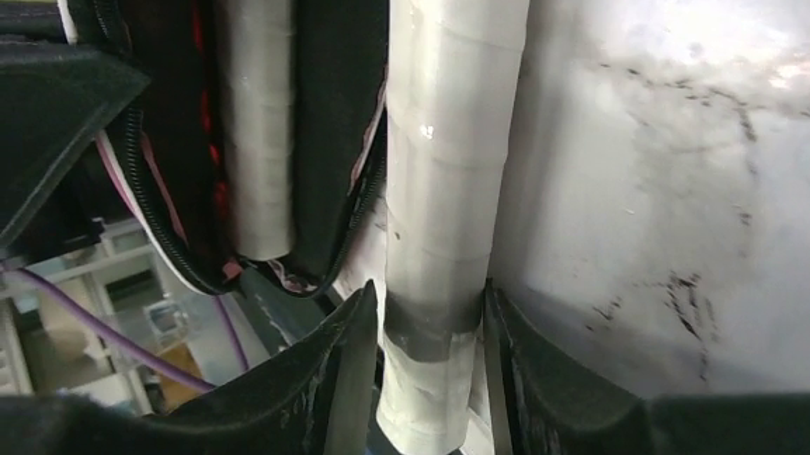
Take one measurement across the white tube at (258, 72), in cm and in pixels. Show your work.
Physical span ≈ 2.0 cm
Edges: (221, 74), (292, 72)
Span in pixels = sqrt((292 - 221)^2 + (74 - 72)^2) = 71 px
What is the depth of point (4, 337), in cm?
205.7
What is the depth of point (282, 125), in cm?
17.6
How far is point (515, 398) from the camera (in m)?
0.077
